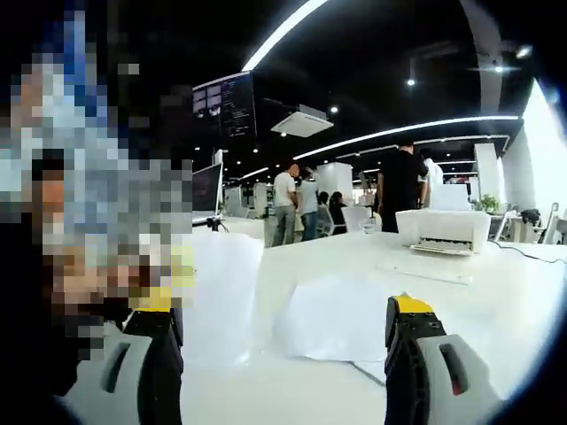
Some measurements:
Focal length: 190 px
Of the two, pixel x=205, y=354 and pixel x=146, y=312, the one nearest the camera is pixel x=146, y=312.
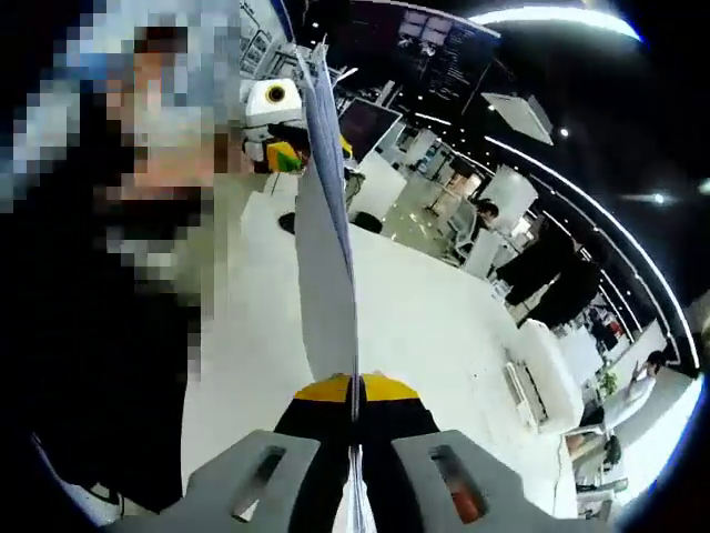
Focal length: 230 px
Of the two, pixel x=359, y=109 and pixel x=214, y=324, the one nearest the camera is pixel x=214, y=324.
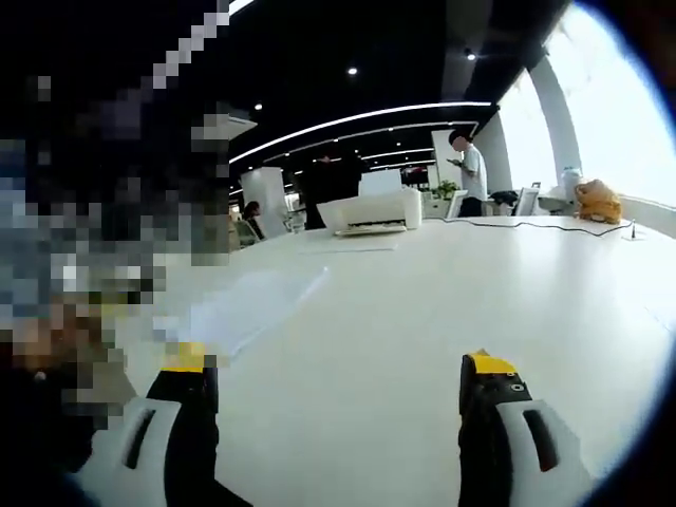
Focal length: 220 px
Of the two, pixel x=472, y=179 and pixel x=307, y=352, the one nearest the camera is pixel x=307, y=352.
